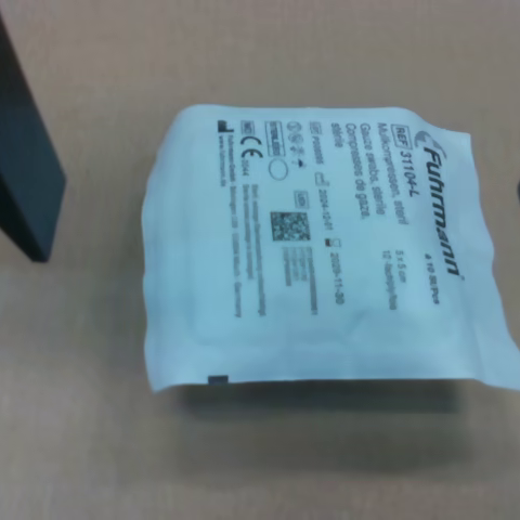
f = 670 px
I'm about to grab the small flat white sachet at pixel column 326, row 255. How wide is it? Answer in a sentence.

To grasp the small flat white sachet at pixel column 326, row 255, the gripper must open about 8.4 centimeters.

How much distance separates the camera from the small flat white sachet at pixel column 326, row 255? Answer in a sentence.

Along the camera's viewing axis, the small flat white sachet at pixel column 326, row 255 is 14.2 centimeters out.

